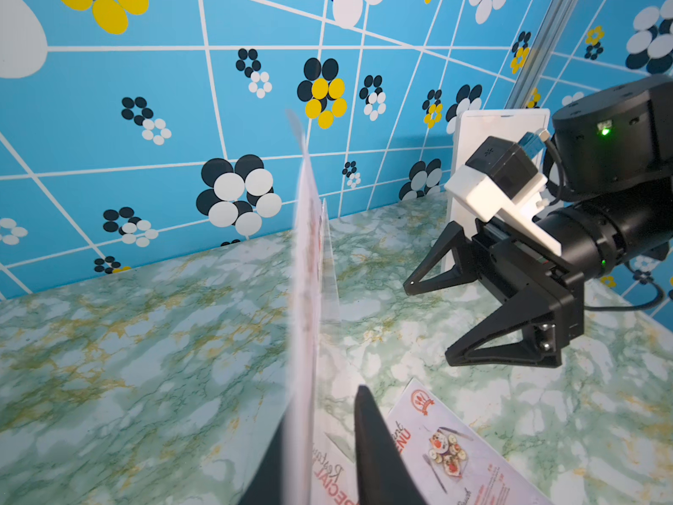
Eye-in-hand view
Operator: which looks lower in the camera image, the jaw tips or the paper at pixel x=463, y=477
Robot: the paper at pixel x=463, y=477
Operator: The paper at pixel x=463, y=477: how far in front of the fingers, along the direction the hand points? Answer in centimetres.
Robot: 12.9 cm
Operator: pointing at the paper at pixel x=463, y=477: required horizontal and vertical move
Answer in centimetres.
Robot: right: 17.1 cm, down: 32.0 cm
